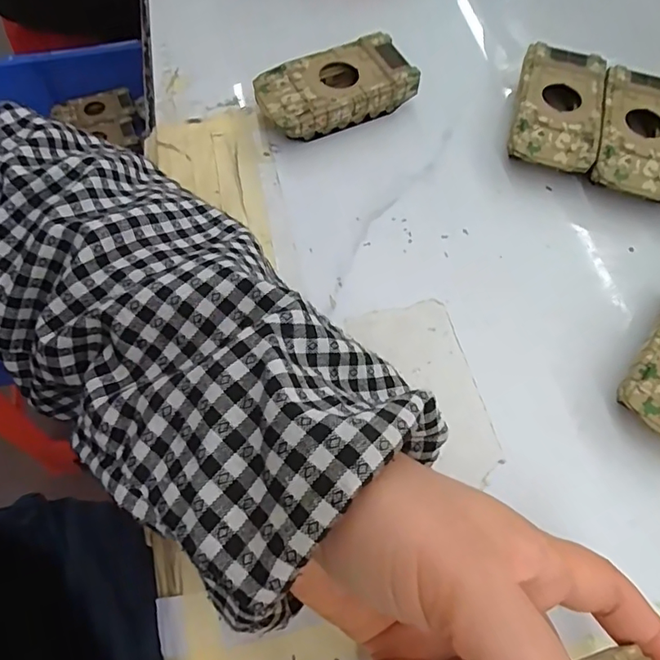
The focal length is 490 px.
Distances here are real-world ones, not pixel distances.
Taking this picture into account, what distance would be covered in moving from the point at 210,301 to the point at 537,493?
16.9 centimetres

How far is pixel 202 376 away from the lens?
15.0cm

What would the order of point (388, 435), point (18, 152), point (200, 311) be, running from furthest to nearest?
point (18, 152), point (200, 311), point (388, 435)

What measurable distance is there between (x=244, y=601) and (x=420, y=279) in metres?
0.19

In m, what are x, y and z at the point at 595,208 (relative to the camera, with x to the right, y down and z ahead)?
(0.159, -0.073, 0.295)

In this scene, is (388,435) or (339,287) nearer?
(388,435)

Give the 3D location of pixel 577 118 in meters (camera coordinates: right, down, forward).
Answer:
(0.149, -0.127, 0.295)

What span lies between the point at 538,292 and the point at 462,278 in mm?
43

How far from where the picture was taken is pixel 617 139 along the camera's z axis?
29.0 cm

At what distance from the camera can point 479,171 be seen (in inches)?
12.14

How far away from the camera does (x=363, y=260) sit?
0.28 meters

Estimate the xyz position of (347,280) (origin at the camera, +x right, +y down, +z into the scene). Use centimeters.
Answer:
(1.0, -2.7, 27.1)

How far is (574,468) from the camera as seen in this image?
23.0 centimetres

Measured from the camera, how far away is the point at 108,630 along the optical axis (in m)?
0.32

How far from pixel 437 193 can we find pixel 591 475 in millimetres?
175

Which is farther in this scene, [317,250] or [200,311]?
[317,250]

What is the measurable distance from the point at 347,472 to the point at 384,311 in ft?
0.48

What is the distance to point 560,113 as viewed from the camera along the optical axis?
29.6 cm

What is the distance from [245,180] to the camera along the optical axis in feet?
0.97

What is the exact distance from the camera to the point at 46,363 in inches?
7.31

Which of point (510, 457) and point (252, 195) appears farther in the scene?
point (252, 195)

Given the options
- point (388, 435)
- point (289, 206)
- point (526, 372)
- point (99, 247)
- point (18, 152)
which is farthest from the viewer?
point (289, 206)

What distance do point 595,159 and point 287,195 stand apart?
0.18 metres
